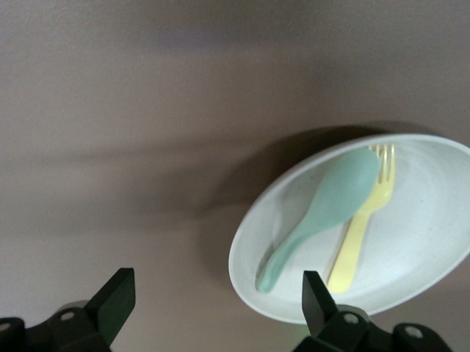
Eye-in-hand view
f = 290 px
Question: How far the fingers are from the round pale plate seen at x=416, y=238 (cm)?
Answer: I estimate 18.9 centimetres.

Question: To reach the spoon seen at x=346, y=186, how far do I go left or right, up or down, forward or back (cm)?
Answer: 8.1 centimetres right, 5.5 centimetres up and 2.5 centimetres forward in the hand's frame.

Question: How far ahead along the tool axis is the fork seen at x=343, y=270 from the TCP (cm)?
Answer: The fork seen at x=343, y=270: 9.3 centimetres.

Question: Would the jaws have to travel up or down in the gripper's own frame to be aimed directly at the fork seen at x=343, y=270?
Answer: In the gripper's own frame, pointing straight at the fork seen at x=343, y=270 requires the gripper to move down.

